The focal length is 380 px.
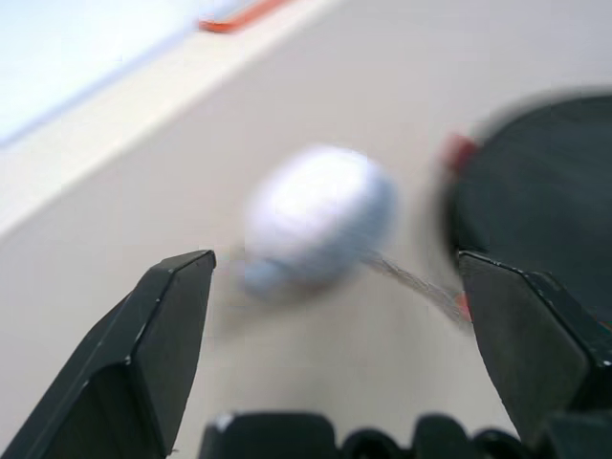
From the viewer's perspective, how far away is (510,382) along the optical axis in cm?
7.9

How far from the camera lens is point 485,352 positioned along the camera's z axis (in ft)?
0.297

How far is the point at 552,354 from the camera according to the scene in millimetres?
67

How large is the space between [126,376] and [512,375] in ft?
0.244

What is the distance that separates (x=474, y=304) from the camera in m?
0.097

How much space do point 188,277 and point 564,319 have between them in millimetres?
73

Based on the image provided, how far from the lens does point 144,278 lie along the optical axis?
0.245ft

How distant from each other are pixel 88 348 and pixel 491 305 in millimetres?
83

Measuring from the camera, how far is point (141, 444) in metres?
0.065

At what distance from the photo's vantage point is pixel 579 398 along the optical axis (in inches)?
2.42

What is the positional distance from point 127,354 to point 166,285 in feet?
0.054

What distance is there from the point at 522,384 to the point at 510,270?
0.076 feet

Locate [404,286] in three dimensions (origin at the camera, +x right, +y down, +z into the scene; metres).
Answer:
(0.051, 0.028, 0.197)

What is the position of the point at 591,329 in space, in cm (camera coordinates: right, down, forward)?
(4.9, 1.6, 6.3)

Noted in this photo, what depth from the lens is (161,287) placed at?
0.072 meters

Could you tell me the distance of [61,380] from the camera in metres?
0.058

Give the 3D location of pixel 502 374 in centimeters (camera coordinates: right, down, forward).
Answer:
(4.3, 3.1, 8.2)
